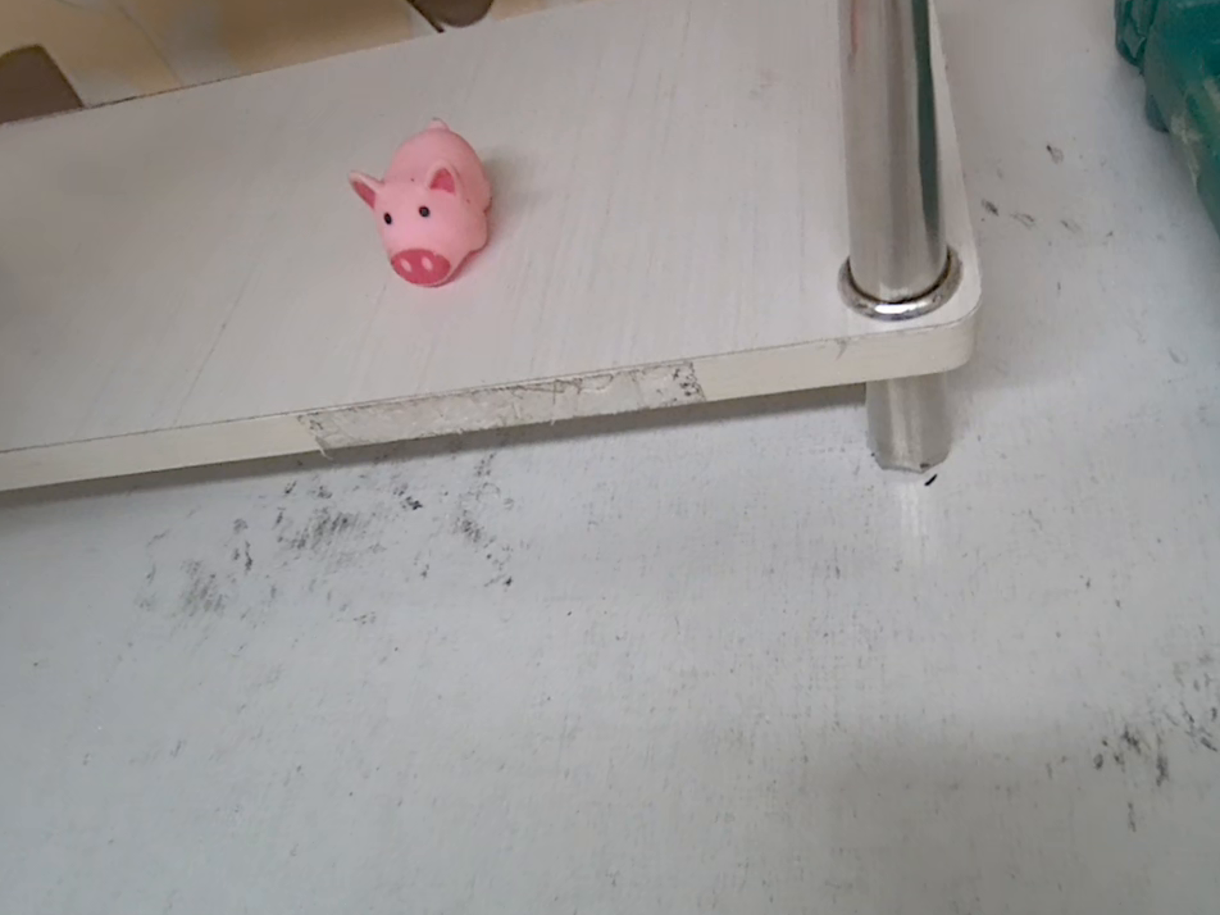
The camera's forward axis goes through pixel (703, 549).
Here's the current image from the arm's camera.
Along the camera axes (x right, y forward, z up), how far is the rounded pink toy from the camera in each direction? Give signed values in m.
(-0.094, 0.265, 0.097)
